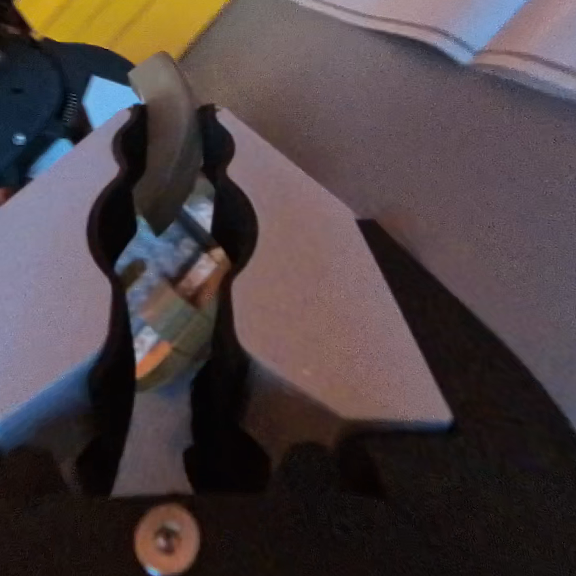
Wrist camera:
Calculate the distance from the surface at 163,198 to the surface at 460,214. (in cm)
11.4 cm.
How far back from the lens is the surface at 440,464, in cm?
7.1 cm.
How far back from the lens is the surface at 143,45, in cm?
38.8 cm.
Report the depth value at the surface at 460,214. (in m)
0.208 m.
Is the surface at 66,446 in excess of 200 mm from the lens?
No.
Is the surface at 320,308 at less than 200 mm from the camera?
Yes.
